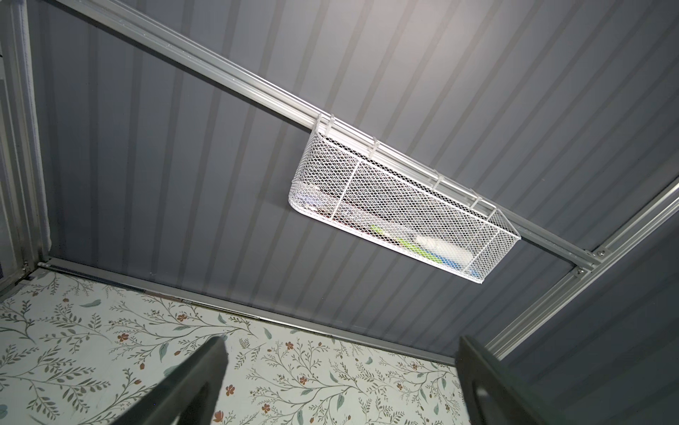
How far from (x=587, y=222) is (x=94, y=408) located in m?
1.010

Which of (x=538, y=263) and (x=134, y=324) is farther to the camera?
(x=538, y=263)

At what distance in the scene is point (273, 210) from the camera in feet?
1.611

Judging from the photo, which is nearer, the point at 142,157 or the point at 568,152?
the point at 142,157

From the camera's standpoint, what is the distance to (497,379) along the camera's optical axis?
0.071 meters

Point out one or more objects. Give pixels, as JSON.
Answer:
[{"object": "white mesh wall basket", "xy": [404, 213]}]

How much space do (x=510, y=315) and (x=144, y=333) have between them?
0.929m

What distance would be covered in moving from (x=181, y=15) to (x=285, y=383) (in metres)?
0.620

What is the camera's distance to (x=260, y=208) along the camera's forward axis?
1.595ft

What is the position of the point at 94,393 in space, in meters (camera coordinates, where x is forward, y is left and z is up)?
(0.361, 0.372, -0.258)

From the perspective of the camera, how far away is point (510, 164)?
478mm

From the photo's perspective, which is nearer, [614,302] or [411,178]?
[411,178]

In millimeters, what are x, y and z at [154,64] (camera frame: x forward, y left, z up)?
(356, 276, 208)

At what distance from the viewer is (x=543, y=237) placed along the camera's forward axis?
55.0 centimetres

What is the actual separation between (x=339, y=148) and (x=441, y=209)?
20.1cm

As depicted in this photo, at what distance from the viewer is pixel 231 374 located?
18.12 inches

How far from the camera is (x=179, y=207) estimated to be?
18.52 inches

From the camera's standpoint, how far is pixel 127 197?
17.79 inches
